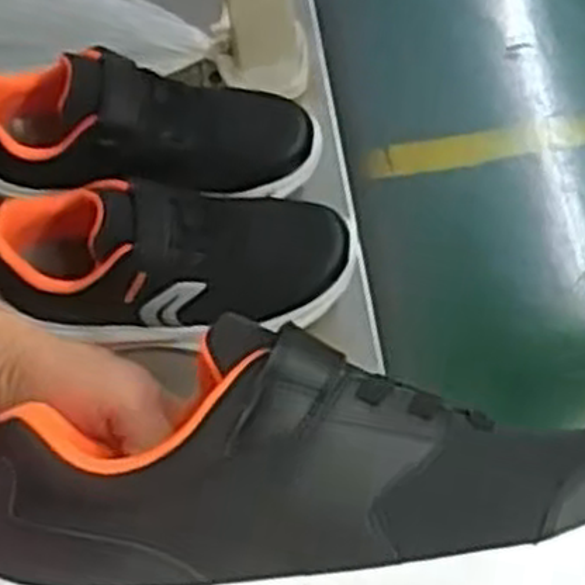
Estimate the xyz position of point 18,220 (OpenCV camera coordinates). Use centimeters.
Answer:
(-15.3, -4.0, 59.9)

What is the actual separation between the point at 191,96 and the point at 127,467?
362 millimetres

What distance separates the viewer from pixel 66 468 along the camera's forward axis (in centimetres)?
35.0

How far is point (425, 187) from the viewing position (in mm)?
737

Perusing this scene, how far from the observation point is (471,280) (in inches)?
28.20

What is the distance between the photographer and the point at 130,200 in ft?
1.984

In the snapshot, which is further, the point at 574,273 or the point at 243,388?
the point at 574,273

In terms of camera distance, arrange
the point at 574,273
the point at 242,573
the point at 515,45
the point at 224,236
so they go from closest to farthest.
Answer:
the point at 242,573 < the point at 224,236 < the point at 574,273 < the point at 515,45

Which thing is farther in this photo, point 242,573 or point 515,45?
point 515,45

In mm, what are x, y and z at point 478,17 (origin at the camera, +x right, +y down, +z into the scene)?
(147, -215, 832)

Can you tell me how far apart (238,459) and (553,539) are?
0.112m

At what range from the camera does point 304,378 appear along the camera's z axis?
0.357 metres

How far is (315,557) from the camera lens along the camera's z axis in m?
0.354

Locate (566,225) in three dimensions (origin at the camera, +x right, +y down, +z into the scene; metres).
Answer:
(0.188, -0.046, 0.714)

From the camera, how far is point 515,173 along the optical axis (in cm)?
72.7

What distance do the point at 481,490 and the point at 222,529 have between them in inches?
3.54

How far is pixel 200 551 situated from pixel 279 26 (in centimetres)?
39.9

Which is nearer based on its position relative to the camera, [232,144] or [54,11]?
[232,144]

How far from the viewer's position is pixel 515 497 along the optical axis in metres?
0.352

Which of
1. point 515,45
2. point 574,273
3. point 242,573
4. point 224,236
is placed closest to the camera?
point 242,573

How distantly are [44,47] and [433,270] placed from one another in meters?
0.307

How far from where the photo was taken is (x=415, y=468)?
355 mm

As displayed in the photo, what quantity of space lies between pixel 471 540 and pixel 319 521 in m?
0.053
